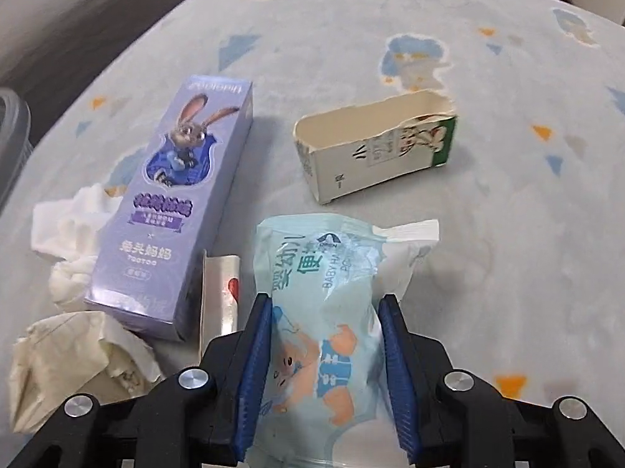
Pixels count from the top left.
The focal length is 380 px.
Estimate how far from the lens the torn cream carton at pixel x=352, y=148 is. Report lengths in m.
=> Around 0.182 meters.
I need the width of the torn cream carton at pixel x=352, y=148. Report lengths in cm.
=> Around 4.2 centimeters.
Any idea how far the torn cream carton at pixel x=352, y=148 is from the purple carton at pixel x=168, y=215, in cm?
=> Around 9.2 centimeters.
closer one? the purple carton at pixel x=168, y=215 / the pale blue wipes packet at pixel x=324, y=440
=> The pale blue wipes packet.
